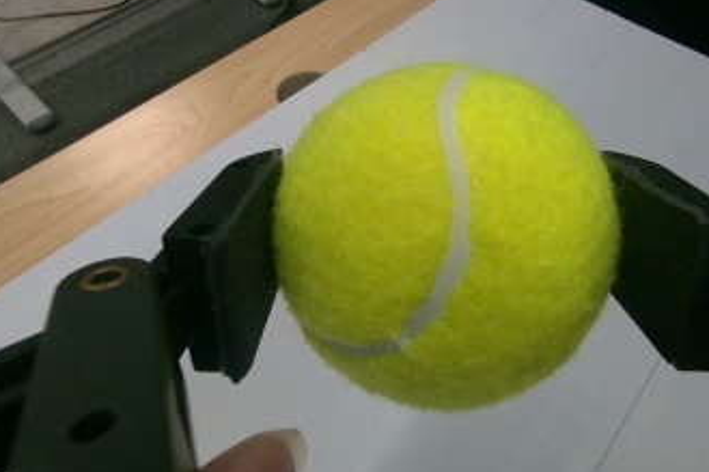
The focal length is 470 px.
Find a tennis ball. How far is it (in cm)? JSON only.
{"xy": [445, 227], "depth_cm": 7.8}
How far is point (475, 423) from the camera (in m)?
0.23
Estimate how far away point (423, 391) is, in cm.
8.9
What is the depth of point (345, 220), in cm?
8.3
